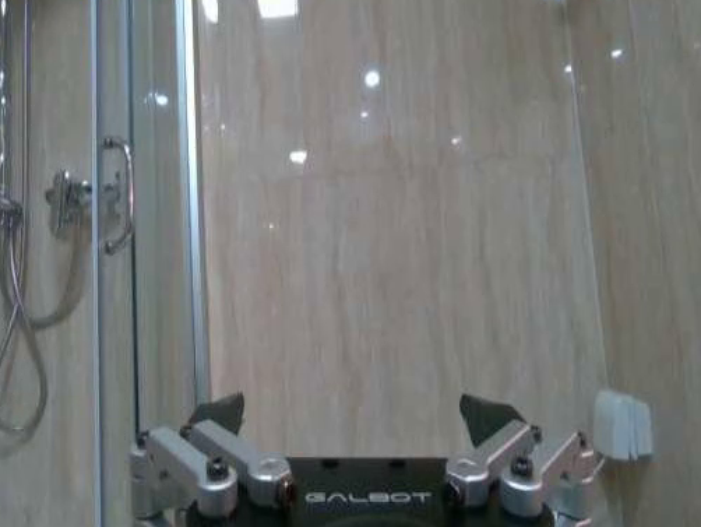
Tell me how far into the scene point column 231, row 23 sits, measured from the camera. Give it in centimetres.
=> Depth: 131.0 cm.
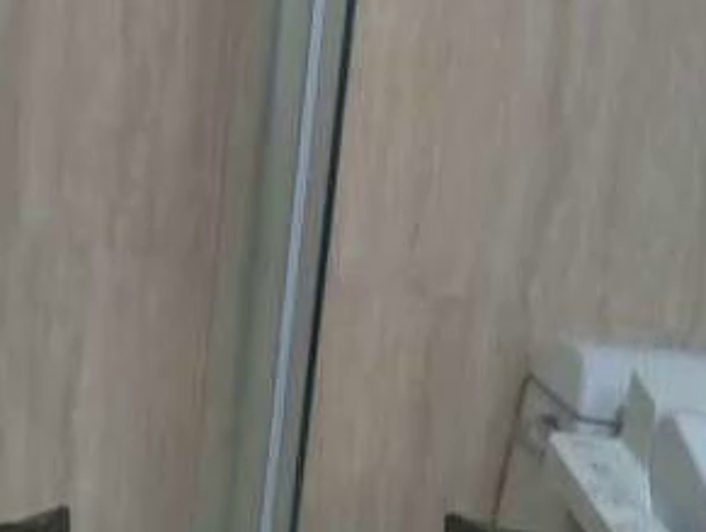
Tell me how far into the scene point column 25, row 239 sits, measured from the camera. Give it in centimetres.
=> Depth: 103.6 cm.
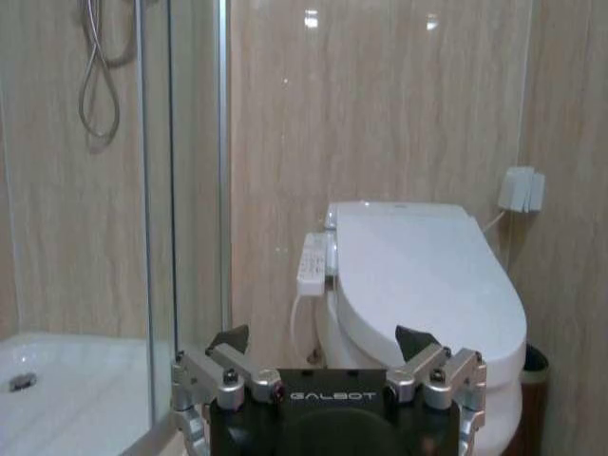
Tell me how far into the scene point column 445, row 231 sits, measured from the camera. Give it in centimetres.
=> Depth: 82.2 cm.
